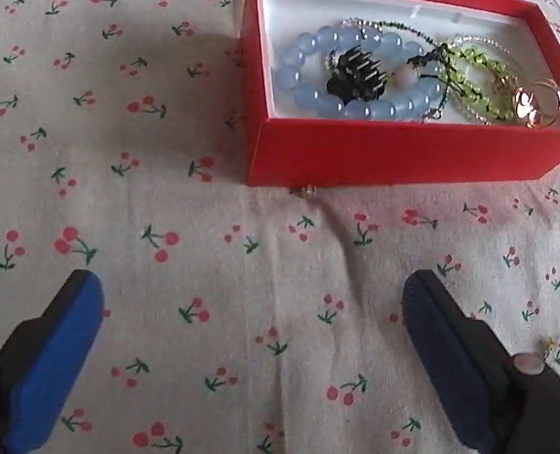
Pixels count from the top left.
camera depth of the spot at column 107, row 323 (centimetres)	16.2
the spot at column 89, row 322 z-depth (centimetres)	10.4
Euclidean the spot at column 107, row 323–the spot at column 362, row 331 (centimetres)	10.5
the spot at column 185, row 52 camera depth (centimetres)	21.2
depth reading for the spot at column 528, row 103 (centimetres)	19.8
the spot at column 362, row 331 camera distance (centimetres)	18.3
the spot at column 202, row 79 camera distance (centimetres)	21.0
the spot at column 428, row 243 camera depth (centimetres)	20.0
